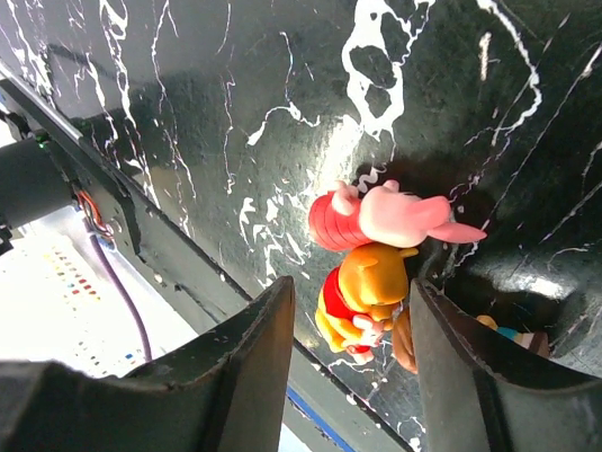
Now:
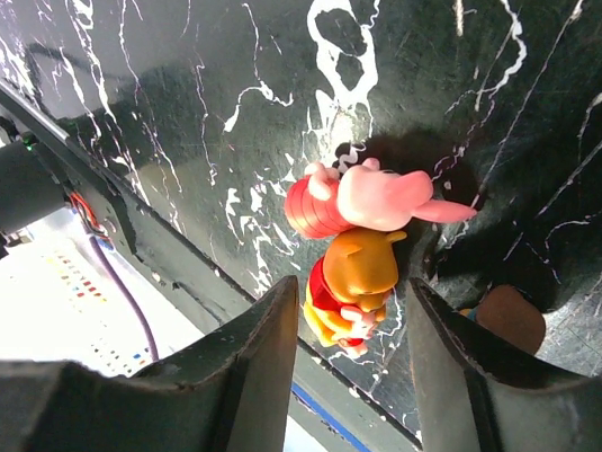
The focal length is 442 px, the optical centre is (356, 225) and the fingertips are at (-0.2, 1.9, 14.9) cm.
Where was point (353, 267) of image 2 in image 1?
[369, 279]
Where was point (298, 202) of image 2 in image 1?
[321, 216]
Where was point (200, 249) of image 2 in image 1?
[208, 254]
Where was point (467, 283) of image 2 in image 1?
[471, 299]
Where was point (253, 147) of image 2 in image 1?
[275, 161]
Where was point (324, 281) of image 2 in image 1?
[339, 290]
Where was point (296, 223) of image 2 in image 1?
[317, 235]
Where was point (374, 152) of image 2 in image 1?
[394, 175]
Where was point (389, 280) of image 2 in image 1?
[401, 292]
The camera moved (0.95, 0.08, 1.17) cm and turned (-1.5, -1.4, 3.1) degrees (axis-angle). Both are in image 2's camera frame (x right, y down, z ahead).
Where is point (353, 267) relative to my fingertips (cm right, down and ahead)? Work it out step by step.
In image 1: (369, 279)
Lens distortion: small
With the camera's turn undone = (369, 279) rotated by (1.5, 1.4, -3.1) degrees = (382, 266)
Parallax in x = 382 − 353 = 29 px
Pixels from centre = 382 − 356 = 26 px
Depth = (focal length × move right − pixels from centre × move ahead) / parallax = (442 × 0.95 − 26 × 1.17) / 29 = (419.9 − 30.42) / 29 = 389.48 / 29 = 13.4 cm
Right of the camera = (x − centre x) × depth / focal length = (353 − 356) × 13.4 / 442 = -0.1 cm
Down from the camera = (y − centre y) × depth / focal length = (267 − 225) × 13.4 / 442 = 1.3 cm
Offset = (right, down, depth) − fingertips = (-0.1, 1.3, 13.4) − (-0.2, 1.9, 14.9) = (0.1, -0.6, -1.5) cm
Is that point where the fingertips would close? maybe
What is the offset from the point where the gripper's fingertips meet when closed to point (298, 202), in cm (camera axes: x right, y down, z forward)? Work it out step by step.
In image 1: (321, 216)
Lens distortion: small
With the camera's turn undone = (321, 216) rotated by (1.5, 1.4, -3.1) degrees = (331, 206)
Parallax in x = 331 − 298 = 33 px
Pixels from centre = 331 − 356 = -25 px
Depth = (focal length × move right − pixels from centre × move ahead) / parallax = (442 × 0.95 − (-25) × 1.17) / 33 = (419.9 − (-29.25)) / 33 = 449.15 / 33 = 13.6 cm
Right of the camera = (x − centre x) × depth / focal length = (298 − 356) × 13.6 / 442 = -1.8 cm
Down from the camera = (y − centre y) × depth / focal length = (202 − 225) × 13.6 / 442 = -0.7 cm
Offset = (right, down, depth) − fingertips = (-1.8, -0.7, 13.6) − (-0.2, 1.9, 14.9) = (-1.6, -2.6, -1.3) cm
Is that point where the fingertips would close? no
